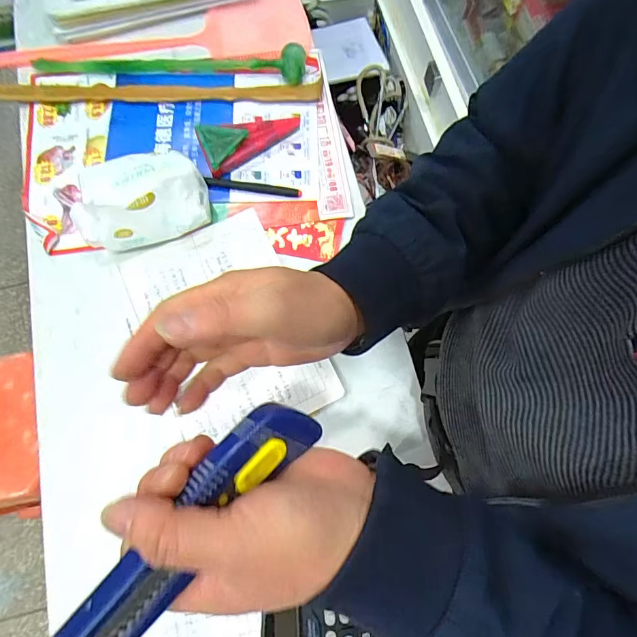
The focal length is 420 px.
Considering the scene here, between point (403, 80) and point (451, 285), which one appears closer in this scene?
point (451, 285)

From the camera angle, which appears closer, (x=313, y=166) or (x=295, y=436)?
(x=295, y=436)

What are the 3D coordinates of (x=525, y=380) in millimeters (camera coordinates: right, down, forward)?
(124, 37, 249)

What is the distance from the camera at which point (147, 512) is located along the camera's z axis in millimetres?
186

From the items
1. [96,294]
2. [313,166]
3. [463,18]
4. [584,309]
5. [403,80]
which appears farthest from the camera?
[463,18]

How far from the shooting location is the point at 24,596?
109.5cm

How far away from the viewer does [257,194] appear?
535 mm

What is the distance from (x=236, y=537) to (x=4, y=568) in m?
1.346

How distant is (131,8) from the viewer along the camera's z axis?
56.4 cm

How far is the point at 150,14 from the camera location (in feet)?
1.879

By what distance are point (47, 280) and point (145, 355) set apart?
14.09 inches

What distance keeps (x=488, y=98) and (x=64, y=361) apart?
0.500 m

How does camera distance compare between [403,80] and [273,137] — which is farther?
[403,80]

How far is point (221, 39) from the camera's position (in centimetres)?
59.7

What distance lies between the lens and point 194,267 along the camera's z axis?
511mm

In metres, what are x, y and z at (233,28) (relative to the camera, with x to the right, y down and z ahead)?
(-0.123, -0.422, 0.603)

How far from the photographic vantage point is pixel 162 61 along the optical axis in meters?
0.573

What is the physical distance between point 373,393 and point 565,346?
0.266 m

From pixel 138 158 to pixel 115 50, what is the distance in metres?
0.209

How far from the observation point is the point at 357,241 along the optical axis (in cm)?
28.3

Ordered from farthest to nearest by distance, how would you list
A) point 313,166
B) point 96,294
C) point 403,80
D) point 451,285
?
point 403,80 → point 313,166 → point 96,294 → point 451,285

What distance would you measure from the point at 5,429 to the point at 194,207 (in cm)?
64.1

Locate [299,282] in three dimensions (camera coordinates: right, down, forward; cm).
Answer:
(-1.1, -2.1, 24.2)
